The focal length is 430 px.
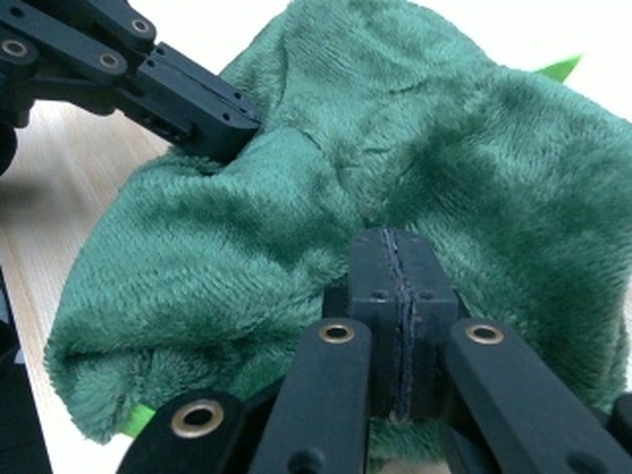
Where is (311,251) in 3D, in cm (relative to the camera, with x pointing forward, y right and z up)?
(10.7, -0.1, -0.4)

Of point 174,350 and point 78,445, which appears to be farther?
point 78,445

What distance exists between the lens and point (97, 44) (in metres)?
0.129

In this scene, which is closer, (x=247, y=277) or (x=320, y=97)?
(x=247, y=277)

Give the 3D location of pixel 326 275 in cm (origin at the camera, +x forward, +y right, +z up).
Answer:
(10.5, 0.3, -0.9)

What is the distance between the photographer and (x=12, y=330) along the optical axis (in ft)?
1.334

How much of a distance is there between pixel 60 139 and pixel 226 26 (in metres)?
0.119

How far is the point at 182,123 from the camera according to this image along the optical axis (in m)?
0.143

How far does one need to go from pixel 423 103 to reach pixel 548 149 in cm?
3.7

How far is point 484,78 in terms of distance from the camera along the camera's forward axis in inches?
4.68

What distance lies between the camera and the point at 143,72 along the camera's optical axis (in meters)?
0.132

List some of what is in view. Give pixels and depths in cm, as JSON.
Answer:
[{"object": "cloth", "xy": [425, 127], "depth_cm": 12.2}]

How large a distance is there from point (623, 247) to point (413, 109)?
0.218ft

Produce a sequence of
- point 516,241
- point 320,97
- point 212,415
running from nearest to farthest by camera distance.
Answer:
1. point 212,415
2. point 516,241
3. point 320,97

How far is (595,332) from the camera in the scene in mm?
82

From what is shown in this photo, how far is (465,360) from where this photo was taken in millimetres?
61

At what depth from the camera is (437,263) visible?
8.6 centimetres

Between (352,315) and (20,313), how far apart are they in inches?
6.75
